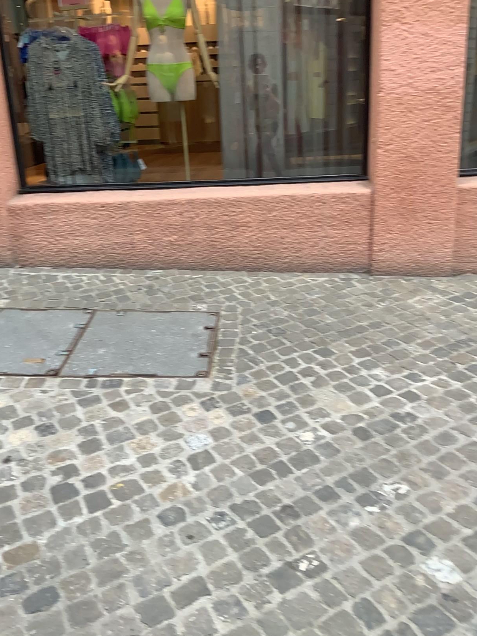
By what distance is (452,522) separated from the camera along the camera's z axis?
6.65 ft

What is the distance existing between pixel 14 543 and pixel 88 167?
307 cm

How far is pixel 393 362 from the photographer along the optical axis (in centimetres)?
298

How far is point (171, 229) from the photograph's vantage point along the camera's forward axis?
4078mm

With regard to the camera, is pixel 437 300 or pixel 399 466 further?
pixel 437 300

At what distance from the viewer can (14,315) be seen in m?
3.48

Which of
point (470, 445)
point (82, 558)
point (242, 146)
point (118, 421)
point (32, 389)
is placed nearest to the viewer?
point (82, 558)

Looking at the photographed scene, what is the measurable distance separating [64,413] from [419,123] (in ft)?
8.65

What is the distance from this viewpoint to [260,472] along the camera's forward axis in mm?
2280

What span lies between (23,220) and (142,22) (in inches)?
60.1

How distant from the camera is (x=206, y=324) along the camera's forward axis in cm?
337

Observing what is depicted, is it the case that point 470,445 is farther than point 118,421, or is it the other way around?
point 118,421

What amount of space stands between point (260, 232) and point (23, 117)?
1880 mm

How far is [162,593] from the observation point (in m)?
1.81

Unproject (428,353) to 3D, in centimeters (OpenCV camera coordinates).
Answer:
(92, 17, 306)

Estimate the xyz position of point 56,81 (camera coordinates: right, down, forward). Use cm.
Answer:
(-126, -163, 429)

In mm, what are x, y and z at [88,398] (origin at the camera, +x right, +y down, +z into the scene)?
(-644, 344, 2734)

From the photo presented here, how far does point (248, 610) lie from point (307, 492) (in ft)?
1.70

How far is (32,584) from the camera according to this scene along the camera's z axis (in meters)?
1.85

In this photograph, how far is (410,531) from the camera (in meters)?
2.00

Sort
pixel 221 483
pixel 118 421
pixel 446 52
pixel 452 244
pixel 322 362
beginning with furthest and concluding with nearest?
pixel 452 244 > pixel 446 52 > pixel 322 362 > pixel 118 421 > pixel 221 483

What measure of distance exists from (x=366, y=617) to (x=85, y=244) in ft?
9.96

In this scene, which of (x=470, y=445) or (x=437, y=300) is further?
(x=437, y=300)
